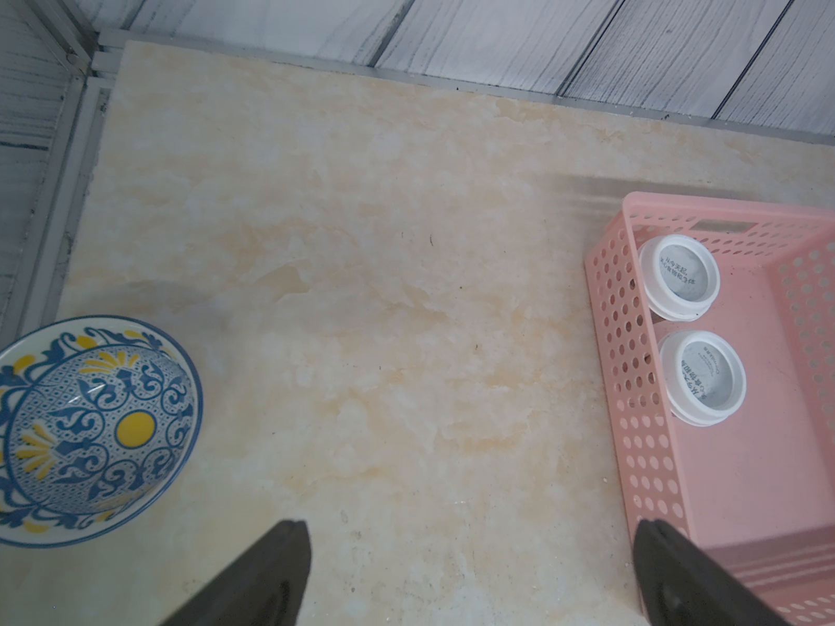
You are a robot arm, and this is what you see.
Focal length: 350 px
Q1. Which side of the image centre is crowded by the pink basket at (x=806, y=490), left or right?
A1. Right.

Q2. After a horizontal flip of this frame, like a selfie preview, where would the blue patterned bowl at (x=75, y=420) appear: right or left?
A2. Right.

